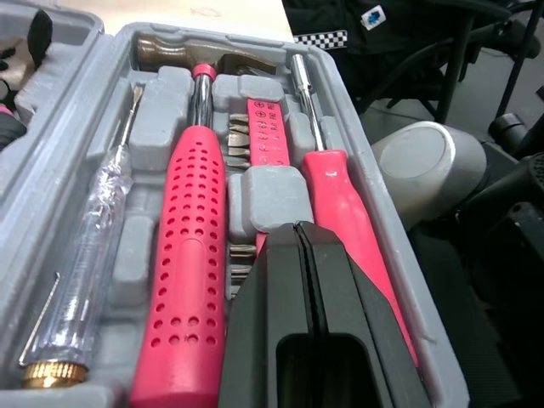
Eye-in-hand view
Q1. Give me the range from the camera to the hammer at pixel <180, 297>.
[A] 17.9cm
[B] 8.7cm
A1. B

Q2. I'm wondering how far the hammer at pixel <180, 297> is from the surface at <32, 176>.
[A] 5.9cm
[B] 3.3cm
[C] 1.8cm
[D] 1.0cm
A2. A

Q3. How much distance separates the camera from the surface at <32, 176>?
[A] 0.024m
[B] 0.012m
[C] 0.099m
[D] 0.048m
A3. C

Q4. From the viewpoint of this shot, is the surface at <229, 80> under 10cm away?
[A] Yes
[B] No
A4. B

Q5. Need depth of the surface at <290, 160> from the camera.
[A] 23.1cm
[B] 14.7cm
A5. B

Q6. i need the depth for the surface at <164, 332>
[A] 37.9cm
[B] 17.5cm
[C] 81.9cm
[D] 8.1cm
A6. D

